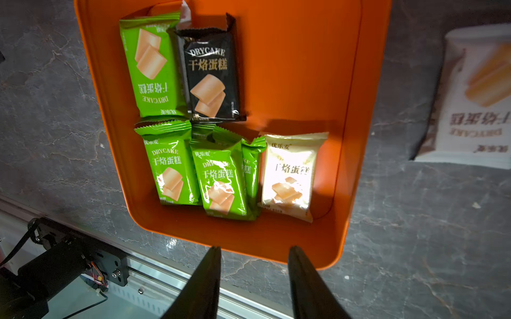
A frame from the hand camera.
> Were the wrist camera rolled upside down about its lens axis, would the black packet near (206, 45) show up to the left or right of the white cookie packet near (460, 115)?
Right.
> To make the black packet near (206, 45)'s bounding box enclose the white cookie packet near (460, 115) as well, do you extend it on the right or left side?
Right.
> In a y-up frame laid over the photo, is the y component of the offset vector from the pale yellow packet near (291, 152) toward the black packet near (206, 45) negative or positive?
Positive.
> To make space for a caption beside the green packet near (167, 136), away from the pale yellow packet near (291, 152), should the image be padded on the right or left edge?
Left.
> If you pan a magnifier upward starting at the photo's bottom edge, which of the black packet near (206, 45) or the pale yellow packet near (291, 152) does it pass over first?
The pale yellow packet.
> To set a cup down right next to the green packet near (167, 136), which side of the image should it go on, left or right?
Left.
